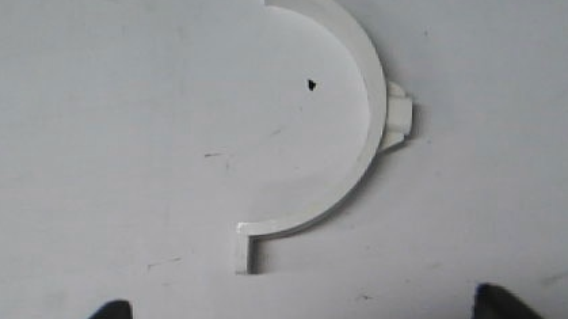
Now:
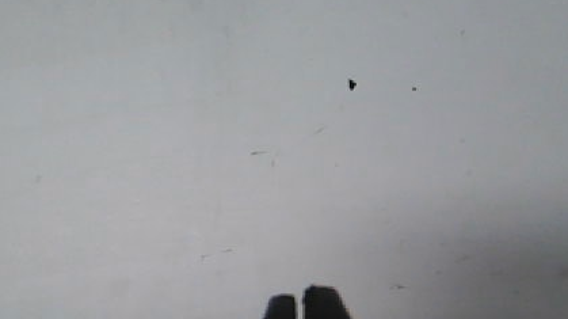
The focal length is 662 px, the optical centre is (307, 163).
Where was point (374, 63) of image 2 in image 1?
[336, 63]
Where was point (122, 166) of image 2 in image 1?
[65, 171]
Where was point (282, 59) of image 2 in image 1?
[239, 60]
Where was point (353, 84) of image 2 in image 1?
[312, 85]
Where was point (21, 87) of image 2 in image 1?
out of view
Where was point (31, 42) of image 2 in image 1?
out of view
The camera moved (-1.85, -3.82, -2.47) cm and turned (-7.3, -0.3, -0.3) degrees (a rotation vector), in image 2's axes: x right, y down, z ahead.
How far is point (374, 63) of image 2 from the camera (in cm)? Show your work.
Same point in image 1: (336, 63)
Lens distortion: small
With the camera's turn undone = (336, 63) rotated by (7.3, 0.3, 0.3) degrees = (341, -25)
Disparity in y = -25 − 63 = -88 px
Pixels from centre = -25 − 163 = -188 px
Depth = (focal length × move down − pixels from centre × move ahead) / disparity = (662 × (-3.82) − (-188) × (-2.47)) / (-88) = (-2528.84 − 464.36) / (-88) = -2993.2 / (-88) = 34.0 cm
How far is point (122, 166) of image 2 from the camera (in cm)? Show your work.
Same point in image 1: (65, 171)
Lens distortion: small
With the camera's turn undone = (65, 171) rotated by (7.3, 0.3, 0.3) degrees = (67, 85)
Disparity in y = 85 − 166 = -81 px
Pixels from centre = 85 − 163 = -78 px
Depth = (focal length × move down − pixels from centre × move ahead) / disparity = (662 × (-3.82) − (-78) × (-2.47)) / (-81) = (-2528.84 − 192.66) / (-81) = -2721.5 / (-81) = 33.6 cm
